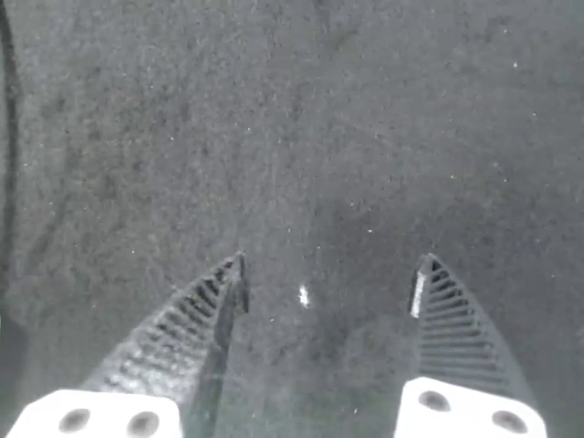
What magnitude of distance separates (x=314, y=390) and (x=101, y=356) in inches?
3.35

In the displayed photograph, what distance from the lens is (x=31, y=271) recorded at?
172mm

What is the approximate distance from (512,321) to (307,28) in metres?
0.135

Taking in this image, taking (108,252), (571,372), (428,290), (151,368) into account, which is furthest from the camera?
(108,252)

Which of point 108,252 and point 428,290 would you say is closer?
point 428,290

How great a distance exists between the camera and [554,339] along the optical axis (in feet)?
0.477

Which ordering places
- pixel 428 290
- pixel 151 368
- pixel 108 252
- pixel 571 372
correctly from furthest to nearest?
pixel 108 252 > pixel 571 372 > pixel 428 290 > pixel 151 368

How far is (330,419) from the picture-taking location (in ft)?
0.500

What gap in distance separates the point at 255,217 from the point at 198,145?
0.125 feet

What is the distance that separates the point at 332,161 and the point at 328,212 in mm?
20

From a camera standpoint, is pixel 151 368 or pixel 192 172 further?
pixel 192 172

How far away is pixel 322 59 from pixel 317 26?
14 mm

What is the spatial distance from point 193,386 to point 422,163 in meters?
0.115

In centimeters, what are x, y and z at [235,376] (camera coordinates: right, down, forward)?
(-1.9, 6.2, 15.8)

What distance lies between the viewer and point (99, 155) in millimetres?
173

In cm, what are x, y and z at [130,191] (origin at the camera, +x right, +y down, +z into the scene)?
(-6.4, -0.9, 17.0)

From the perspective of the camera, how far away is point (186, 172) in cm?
16.8

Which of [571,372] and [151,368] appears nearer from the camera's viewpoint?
[151,368]

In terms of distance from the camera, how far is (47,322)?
0.555 ft

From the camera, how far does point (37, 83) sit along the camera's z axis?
17.9 cm

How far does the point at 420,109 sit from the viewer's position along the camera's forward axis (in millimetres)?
159

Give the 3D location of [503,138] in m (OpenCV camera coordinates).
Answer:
(0.080, -0.028, 0.154)

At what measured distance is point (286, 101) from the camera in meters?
0.166
